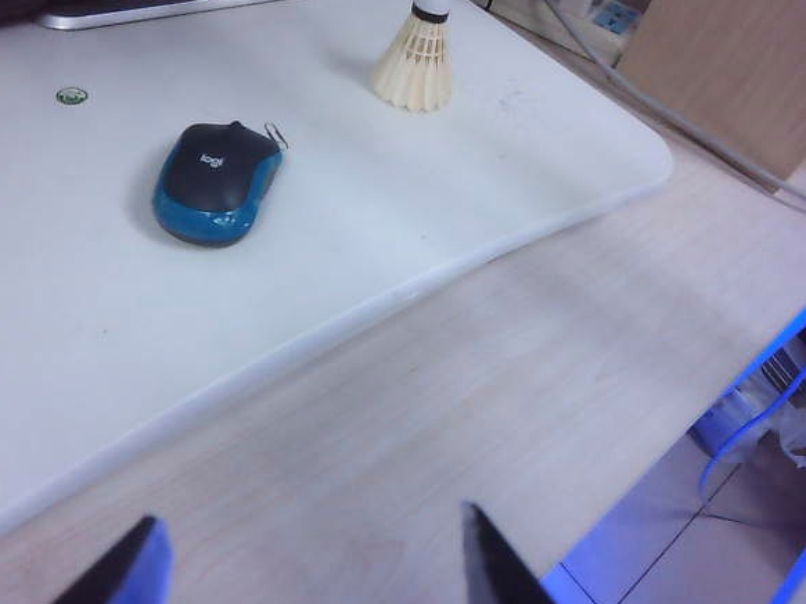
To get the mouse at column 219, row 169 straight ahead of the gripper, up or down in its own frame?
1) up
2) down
2)

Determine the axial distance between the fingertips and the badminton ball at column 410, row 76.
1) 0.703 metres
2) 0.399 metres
2)

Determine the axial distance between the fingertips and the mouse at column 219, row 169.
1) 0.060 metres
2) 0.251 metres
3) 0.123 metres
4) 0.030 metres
2)

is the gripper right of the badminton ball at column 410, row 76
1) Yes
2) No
2)

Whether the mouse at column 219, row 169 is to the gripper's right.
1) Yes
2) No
2)

